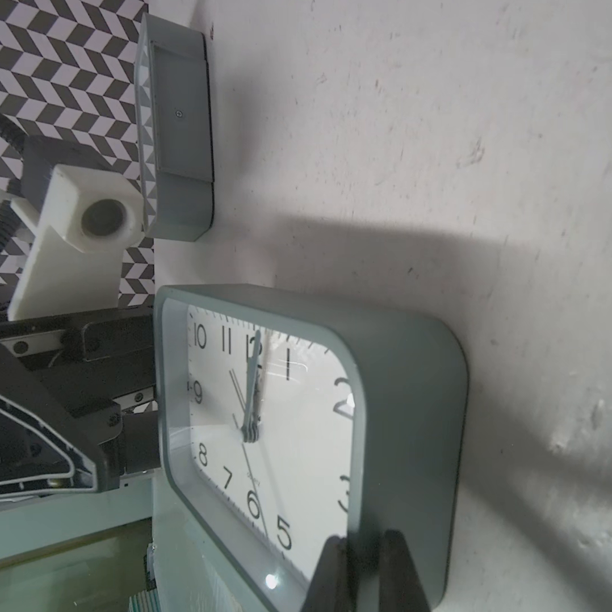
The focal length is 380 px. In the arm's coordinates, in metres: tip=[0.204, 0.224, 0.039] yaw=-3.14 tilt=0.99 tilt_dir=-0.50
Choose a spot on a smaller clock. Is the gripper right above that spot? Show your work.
Smaller clock: pixel (177, 134)
Spot straight below the gripper: (436, 504)
Offset right in the image: about -0.228 m
Offset up in the image: about 0.179 m
Image right, in the arm's axes = (cos(yaw), sin(yaw)) = (cos(-3.14), sin(-3.14)) = (-1.000, -0.002)
Image up, in the arm's axes = (-sin(yaw), cos(yaw)) = (0.002, -1.000)
Move = offset right * image right + offset up * image up = -0.228 * (-1.000, -0.002) + 0.179 * (0.002, -1.000) = (0.228, -0.179) m
New position = tip + move = (0.204, 0.224) + (0.228, -0.179) = (0.432, 0.045) m
Distance to move = sqrt(0.228^2 + (-0.179)^2) = 0.290 m
Lined up (within 0.02 m)? 0.290 >= 0.02, so no
